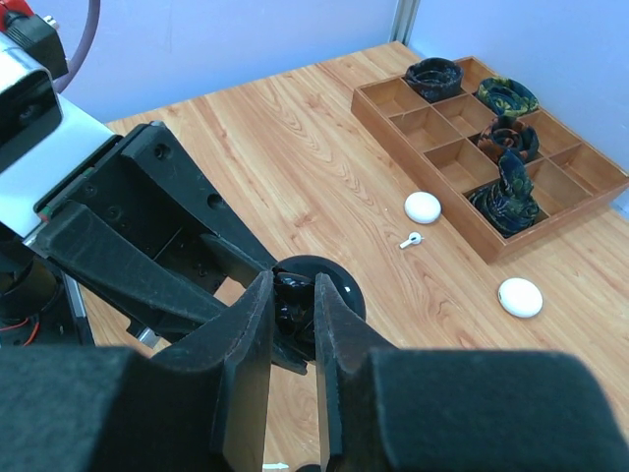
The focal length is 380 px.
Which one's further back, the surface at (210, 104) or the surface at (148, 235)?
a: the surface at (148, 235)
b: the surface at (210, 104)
b

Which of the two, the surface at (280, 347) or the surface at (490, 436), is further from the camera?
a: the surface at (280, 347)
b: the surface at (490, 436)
a

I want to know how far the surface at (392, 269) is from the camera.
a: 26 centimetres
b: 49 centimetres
b

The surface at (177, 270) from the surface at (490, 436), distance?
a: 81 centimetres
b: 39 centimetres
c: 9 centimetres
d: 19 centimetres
d

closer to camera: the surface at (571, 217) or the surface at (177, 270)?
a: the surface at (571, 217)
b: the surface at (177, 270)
b

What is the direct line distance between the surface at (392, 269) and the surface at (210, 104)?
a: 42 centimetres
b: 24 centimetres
a

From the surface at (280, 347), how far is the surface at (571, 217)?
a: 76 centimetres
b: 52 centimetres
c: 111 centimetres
b

